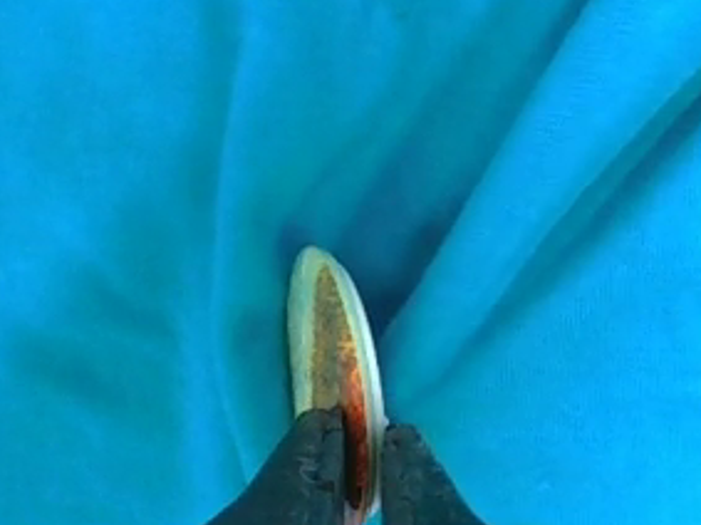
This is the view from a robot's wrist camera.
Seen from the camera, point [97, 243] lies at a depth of 174 millimeters.
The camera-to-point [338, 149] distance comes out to 165 millimeters.
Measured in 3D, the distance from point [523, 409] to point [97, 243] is 75 millimeters.
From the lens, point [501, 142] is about 161 millimeters away.
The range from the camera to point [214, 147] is 167 millimeters.
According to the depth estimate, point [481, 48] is 157 millimeters from the camera.
